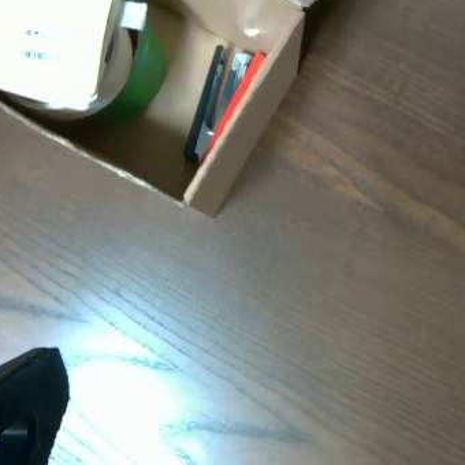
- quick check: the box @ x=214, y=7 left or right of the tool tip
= left
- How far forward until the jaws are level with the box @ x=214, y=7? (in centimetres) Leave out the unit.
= 26.9
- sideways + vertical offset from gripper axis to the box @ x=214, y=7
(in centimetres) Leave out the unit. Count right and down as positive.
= [-4.4, -7.6]
